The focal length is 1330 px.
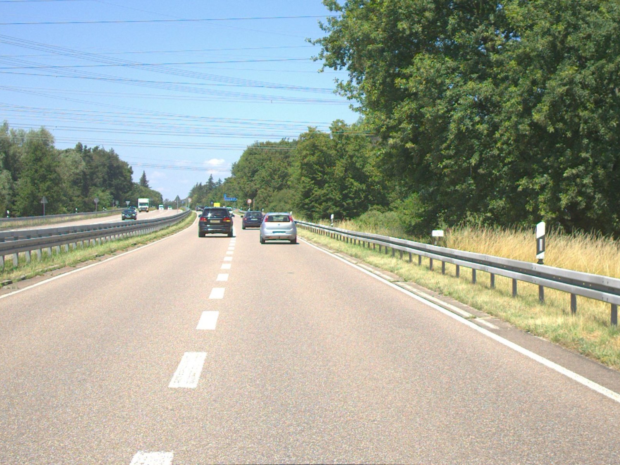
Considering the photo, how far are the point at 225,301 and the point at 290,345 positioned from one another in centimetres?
725

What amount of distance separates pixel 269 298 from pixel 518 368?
10.7 metres

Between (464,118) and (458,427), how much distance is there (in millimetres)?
31241

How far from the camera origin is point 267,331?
1712 cm

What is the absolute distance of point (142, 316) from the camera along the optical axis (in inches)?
761

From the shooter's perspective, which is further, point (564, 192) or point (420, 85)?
point (420, 85)

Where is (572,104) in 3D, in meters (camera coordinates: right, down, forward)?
(7.34, -3.57, 37.12)

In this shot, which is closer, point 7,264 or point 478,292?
point 478,292

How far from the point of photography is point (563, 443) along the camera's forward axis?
8.86m

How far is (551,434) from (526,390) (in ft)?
7.70

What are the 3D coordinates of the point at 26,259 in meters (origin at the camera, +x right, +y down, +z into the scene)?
(-7.32, 0.68, 34.27)

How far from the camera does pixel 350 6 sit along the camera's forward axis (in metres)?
53.2

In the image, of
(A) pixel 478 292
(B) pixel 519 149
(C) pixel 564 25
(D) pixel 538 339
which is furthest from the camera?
(B) pixel 519 149

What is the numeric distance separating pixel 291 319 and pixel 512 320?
124 inches

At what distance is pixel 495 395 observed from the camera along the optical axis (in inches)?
440

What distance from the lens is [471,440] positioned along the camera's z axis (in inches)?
353

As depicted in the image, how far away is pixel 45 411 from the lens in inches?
397

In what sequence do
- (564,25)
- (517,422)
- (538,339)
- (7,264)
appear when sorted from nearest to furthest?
(517,422) < (538,339) < (7,264) < (564,25)

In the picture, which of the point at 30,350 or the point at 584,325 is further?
the point at 584,325

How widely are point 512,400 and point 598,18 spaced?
86.7 ft

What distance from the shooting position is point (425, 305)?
21.7 metres

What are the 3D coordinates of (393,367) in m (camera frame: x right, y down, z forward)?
(0.82, 1.32, 13.08)

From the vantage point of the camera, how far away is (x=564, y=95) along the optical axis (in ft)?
121
